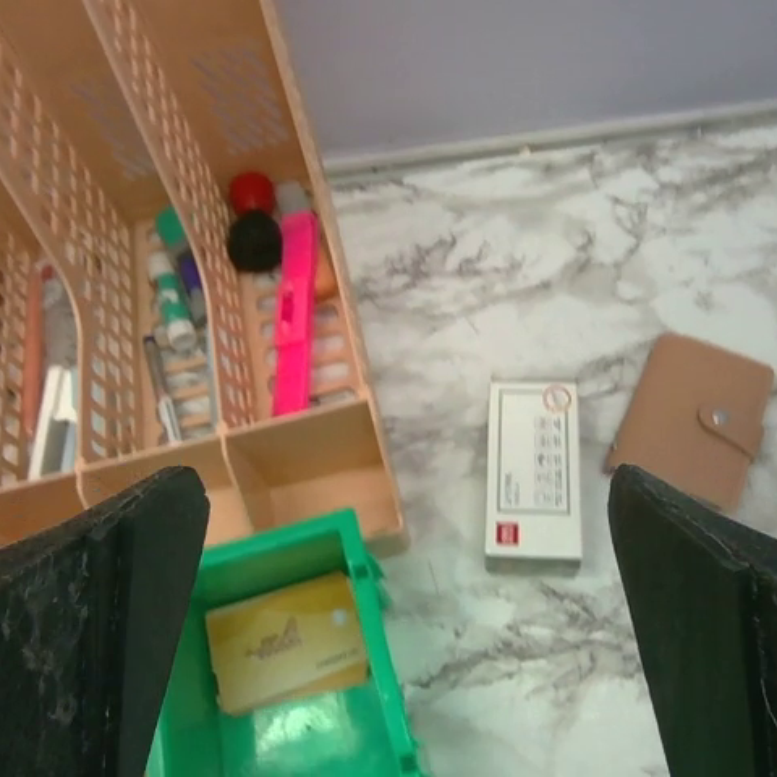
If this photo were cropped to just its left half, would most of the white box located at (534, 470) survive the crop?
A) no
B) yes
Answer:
A
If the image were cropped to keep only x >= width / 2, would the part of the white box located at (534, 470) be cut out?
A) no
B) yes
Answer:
A
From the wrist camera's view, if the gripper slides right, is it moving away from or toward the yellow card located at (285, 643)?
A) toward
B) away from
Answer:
B
